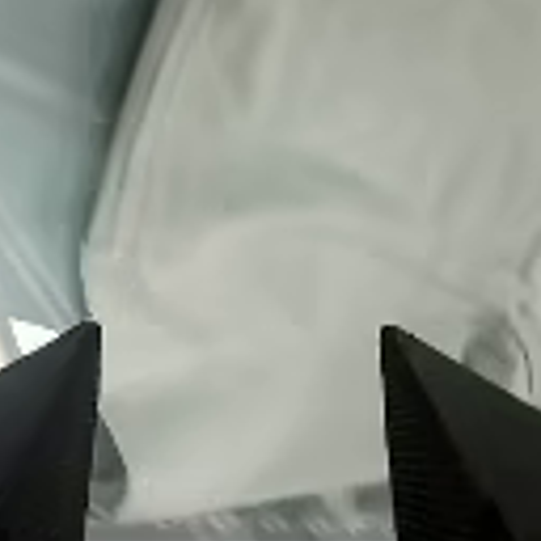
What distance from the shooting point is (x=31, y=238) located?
0.230 m

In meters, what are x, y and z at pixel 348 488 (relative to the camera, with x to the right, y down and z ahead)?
(0.031, 0.087, 0.412)

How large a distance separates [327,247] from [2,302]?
103 millimetres

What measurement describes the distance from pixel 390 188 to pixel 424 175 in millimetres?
14

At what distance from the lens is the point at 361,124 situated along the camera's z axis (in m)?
0.275

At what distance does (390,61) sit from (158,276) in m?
0.084

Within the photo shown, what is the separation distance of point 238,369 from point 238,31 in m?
0.120

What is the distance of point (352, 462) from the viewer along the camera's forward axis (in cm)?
40.0

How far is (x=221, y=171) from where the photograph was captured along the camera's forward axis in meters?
0.254

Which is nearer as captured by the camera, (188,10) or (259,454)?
(188,10)

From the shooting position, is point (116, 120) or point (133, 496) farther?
point (133, 496)

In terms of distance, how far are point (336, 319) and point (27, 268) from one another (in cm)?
12.2

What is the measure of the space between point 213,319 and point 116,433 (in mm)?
44

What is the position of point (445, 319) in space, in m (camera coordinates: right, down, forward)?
(0.064, 0.018, 0.373)

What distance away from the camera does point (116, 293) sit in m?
0.259

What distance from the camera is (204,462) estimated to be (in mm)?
336

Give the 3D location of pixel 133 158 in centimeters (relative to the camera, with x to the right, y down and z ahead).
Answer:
(-3.2, -2.6, 23.3)

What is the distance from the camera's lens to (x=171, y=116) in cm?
23.2

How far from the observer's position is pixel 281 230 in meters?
0.283

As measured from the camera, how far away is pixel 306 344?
1.075ft
